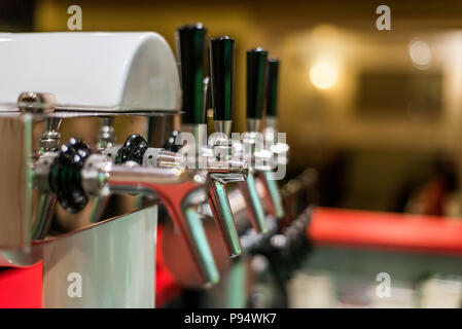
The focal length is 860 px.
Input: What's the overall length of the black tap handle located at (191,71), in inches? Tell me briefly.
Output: Roughly 3.1 inches at its longest.
